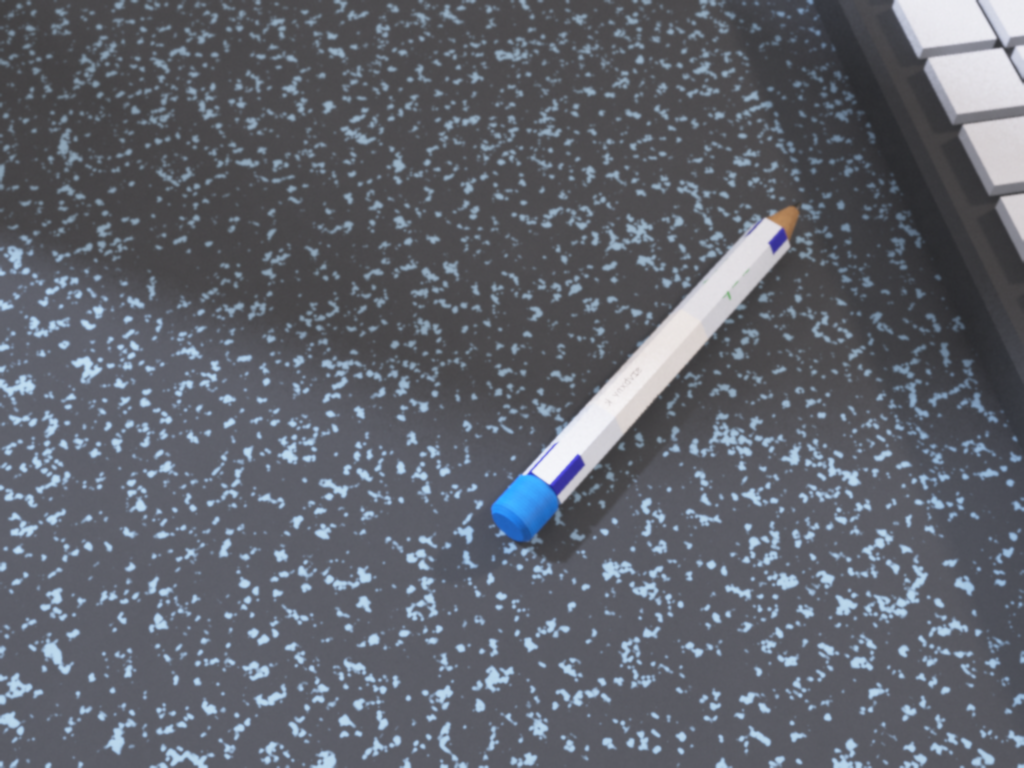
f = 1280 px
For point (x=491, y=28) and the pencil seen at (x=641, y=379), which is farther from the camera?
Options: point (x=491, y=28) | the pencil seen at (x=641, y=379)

point (x=491, y=28)

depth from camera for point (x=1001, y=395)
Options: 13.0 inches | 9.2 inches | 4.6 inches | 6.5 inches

9.2 inches

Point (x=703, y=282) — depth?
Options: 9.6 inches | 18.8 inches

9.6 inches

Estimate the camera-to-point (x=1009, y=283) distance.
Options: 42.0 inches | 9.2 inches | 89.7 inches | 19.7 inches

9.2 inches

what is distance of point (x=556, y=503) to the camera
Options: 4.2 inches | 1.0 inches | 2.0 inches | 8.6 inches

8.6 inches

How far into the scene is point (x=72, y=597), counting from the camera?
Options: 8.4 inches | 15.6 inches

8.4 inches

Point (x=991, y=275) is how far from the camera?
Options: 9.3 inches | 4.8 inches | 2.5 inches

9.3 inches

